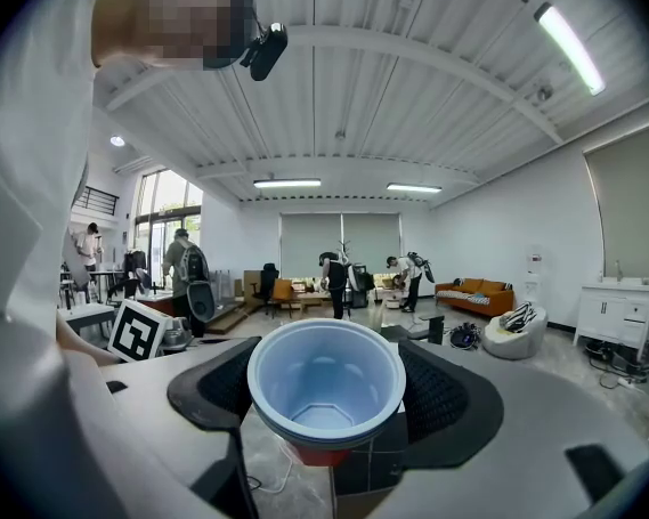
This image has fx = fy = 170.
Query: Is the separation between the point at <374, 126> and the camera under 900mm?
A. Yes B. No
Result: B
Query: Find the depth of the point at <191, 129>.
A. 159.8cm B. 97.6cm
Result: A
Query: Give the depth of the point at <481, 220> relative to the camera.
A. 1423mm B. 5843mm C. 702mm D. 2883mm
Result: D
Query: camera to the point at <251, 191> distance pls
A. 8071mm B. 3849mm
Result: B
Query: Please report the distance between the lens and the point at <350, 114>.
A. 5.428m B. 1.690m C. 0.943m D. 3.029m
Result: B
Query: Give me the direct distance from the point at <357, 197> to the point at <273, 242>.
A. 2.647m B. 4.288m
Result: A
